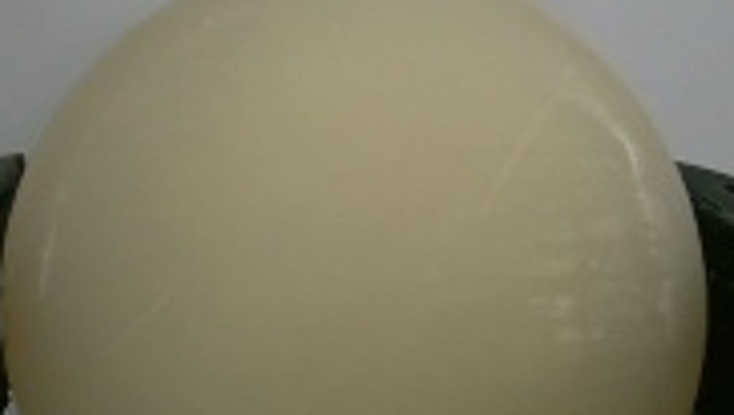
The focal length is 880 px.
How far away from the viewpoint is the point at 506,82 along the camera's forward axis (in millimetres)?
78

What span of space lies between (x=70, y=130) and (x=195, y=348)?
0.02 metres

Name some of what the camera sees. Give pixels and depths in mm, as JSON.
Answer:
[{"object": "cream ball", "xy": [352, 292], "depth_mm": 76}]

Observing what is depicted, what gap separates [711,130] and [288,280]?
0.342ft

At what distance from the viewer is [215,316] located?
7.5 centimetres

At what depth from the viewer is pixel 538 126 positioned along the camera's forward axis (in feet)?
0.26

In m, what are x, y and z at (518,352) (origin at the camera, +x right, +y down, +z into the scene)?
(0.013, 0.012, 0.078)

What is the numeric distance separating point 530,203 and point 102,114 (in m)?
0.04

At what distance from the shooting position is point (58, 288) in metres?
0.08

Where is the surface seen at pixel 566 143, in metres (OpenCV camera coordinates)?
(0.017, -0.006, 0.079)

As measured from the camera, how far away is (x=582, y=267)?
79 mm

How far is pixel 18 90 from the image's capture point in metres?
0.14

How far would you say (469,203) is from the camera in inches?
3.01

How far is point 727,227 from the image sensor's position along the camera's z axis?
0.286 ft

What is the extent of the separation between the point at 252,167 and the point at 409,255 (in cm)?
1.5
